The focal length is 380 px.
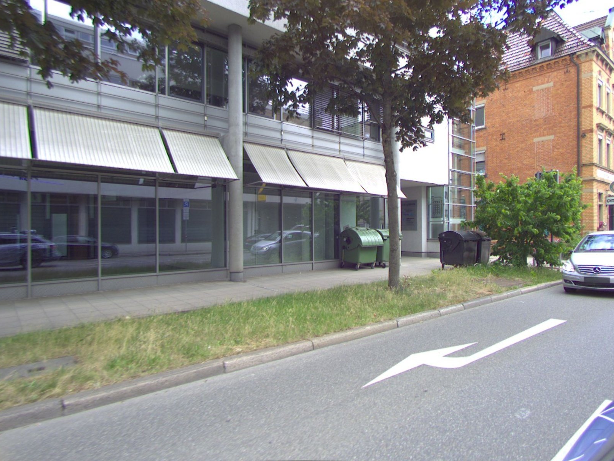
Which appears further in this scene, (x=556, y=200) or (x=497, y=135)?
(x=497, y=135)

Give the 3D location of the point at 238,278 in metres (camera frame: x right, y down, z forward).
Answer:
(-1.93, 1.29, 10.72)

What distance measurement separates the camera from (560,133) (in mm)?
22842

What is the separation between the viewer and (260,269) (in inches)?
474

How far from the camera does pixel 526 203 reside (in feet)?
39.8

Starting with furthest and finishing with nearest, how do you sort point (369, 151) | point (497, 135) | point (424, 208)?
point (497, 135) > point (424, 208) > point (369, 151)

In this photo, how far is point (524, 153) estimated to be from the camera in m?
24.4

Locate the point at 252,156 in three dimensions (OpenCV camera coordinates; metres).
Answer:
(-1.60, -2.08, 11.11)

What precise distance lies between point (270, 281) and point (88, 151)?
5.45 metres

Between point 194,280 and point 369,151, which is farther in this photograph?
point 369,151

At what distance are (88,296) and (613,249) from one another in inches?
495

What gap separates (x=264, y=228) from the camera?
1263 centimetres

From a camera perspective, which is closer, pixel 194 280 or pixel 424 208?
pixel 194 280

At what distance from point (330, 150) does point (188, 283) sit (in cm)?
686

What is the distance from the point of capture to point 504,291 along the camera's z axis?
9.36 metres

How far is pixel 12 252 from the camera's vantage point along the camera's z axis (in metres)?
15.8

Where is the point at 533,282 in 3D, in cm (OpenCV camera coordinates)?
(626, 137, 1059)

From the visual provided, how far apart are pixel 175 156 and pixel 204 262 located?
13.3 feet

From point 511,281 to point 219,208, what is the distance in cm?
865

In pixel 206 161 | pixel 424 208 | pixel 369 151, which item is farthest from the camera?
pixel 424 208

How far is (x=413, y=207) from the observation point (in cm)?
2006

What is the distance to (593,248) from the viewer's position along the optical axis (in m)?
10.1

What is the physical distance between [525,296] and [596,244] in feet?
13.7
